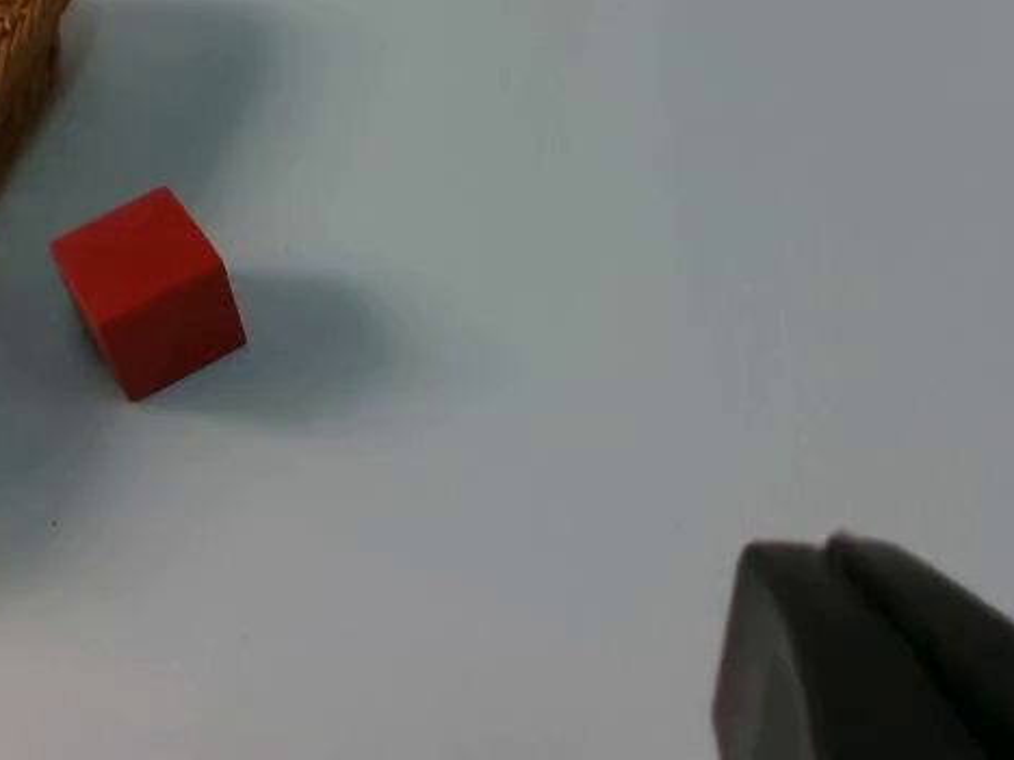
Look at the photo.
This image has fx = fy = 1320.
How wide does the hand have to open to take the cube? (Unit: centimetres) Number only. -> 5.1
Along the viewing direction, how far away is the cube? (Unit: centimetres) Number only. -> 46.2
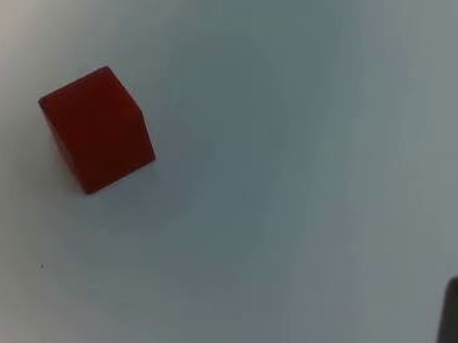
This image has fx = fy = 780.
Along the viewing direction, how far away is the cube? (Unit: centimetres) Number only. -> 46.4
